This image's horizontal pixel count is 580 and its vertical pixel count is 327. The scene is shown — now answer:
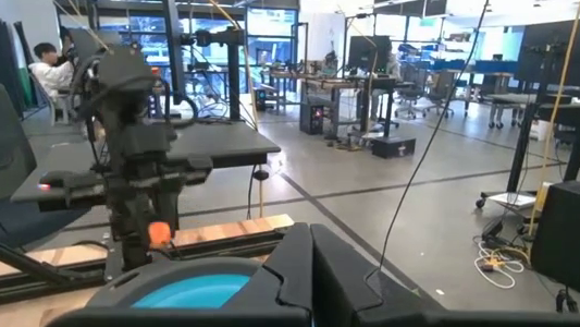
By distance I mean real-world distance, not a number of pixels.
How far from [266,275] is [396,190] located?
3593 millimetres

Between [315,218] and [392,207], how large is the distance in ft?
2.409

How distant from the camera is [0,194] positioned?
1.720 meters

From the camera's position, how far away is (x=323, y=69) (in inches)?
218.79

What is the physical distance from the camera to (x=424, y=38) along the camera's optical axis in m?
5.698

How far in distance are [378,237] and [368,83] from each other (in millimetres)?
2470

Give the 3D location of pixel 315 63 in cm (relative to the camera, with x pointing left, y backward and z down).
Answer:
(-38.8, -556.9, -155.1)

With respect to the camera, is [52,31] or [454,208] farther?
[52,31]

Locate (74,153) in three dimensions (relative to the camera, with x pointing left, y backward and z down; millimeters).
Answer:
(780, -1249, -38)

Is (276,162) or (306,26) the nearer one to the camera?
(276,162)

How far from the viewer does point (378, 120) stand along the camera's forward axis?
5.194 meters

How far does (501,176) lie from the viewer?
12.964 ft

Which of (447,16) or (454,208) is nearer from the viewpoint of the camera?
(454,208)

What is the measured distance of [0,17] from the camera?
4.696 metres

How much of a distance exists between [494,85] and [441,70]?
0.795 m

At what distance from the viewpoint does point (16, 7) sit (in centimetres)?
475.0

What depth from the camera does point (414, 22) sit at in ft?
18.539

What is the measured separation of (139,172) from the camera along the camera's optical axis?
44.2cm

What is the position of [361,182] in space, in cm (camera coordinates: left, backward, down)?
(-74.0, -365.7, 19.8)

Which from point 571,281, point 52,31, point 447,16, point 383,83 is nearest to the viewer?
point 571,281

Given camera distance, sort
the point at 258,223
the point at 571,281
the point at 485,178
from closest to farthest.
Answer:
the point at 258,223
the point at 571,281
the point at 485,178

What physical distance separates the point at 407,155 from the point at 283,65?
8.210ft

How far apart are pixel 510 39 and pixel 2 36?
22.953 ft
